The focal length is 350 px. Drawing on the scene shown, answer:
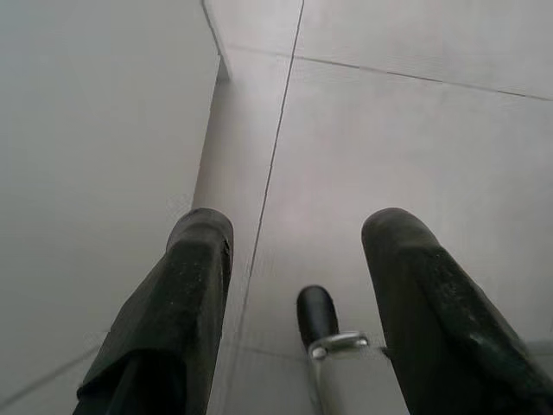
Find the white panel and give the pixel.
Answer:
[95,129]

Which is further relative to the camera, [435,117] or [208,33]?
[435,117]

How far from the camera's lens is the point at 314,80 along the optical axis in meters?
0.687

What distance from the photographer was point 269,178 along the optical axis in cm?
67.4

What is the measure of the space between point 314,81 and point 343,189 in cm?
21.9

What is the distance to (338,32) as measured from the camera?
2.278 ft

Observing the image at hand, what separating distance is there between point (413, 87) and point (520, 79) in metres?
0.211

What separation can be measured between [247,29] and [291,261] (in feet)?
1.516

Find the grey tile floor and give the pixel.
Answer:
(415,129)

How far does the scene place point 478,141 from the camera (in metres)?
0.674

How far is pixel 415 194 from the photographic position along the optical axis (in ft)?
2.182

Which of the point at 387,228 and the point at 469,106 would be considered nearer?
the point at 387,228

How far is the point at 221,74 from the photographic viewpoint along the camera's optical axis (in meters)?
0.683

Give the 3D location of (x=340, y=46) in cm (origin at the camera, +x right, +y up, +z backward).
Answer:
(12.0, 31.6, -69.2)

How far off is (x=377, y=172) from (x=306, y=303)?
277mm

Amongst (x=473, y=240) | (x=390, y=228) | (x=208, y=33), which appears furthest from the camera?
(x=473, y=240)

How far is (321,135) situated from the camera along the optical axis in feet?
2.225

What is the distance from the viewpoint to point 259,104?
0.685m

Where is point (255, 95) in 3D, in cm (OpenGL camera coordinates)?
(-4.6, 21.7, -68.6)
